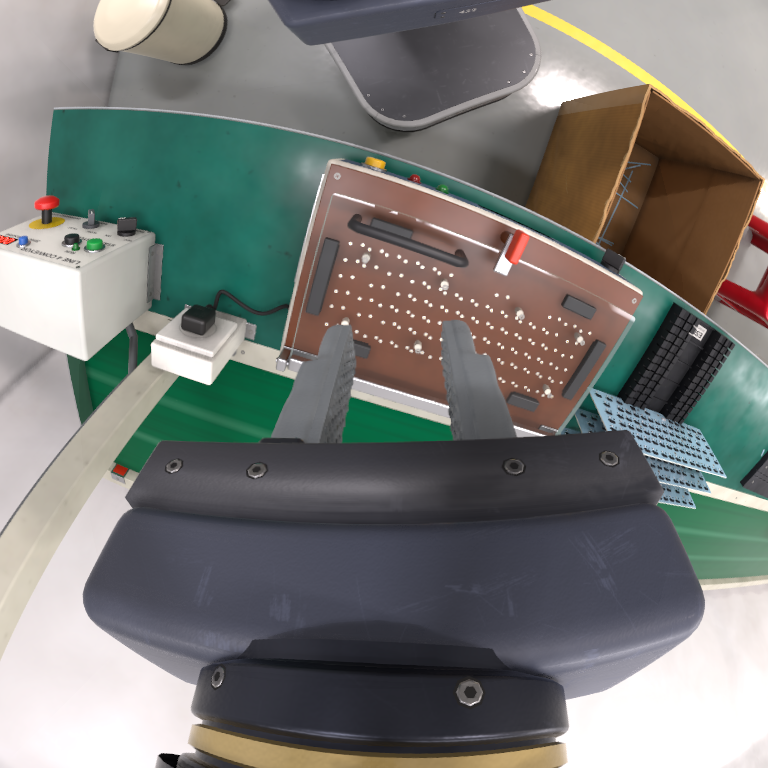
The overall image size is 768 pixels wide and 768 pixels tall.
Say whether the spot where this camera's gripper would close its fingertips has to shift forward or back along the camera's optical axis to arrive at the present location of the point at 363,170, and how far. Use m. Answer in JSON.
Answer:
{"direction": "forward", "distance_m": 0.187}

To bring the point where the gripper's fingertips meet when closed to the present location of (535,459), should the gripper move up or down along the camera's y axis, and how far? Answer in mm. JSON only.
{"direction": "down", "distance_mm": 32}

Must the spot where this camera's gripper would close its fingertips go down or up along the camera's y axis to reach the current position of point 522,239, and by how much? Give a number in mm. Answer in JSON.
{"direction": "up", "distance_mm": 115}

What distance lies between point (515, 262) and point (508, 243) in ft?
0.082

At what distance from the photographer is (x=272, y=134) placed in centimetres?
38.9

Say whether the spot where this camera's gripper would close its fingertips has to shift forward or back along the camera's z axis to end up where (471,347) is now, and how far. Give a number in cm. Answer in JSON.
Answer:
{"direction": "back", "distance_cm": 2.7}

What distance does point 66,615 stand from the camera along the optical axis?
539 mm

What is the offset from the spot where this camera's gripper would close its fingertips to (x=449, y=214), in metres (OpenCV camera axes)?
(0.060, -0.154, 0.200)

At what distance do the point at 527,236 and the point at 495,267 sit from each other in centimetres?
4.9

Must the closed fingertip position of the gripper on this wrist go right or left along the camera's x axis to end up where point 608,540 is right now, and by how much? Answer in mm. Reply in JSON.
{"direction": "right", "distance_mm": 31}

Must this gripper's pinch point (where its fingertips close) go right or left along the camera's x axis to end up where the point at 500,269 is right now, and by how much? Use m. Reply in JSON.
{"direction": "right", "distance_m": 0.109}

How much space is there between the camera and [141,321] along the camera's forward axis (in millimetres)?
541

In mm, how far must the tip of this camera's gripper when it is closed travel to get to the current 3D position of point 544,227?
383

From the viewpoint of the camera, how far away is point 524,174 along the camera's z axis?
3.360ft

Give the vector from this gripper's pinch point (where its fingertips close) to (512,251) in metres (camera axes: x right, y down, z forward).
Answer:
(0.113, -0.105, 0.168)

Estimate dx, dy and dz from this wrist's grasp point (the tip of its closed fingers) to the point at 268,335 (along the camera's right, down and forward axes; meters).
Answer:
(-0.175, -0.054, 0.384)

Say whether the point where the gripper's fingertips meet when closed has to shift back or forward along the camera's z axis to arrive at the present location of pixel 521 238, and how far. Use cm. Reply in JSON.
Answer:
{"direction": "forward", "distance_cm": 15.9}

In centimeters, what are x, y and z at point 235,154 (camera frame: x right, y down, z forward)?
(-18.6, -28.7, 40.3)

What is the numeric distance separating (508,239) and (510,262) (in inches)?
1.06

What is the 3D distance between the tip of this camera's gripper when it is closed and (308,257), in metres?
0.277
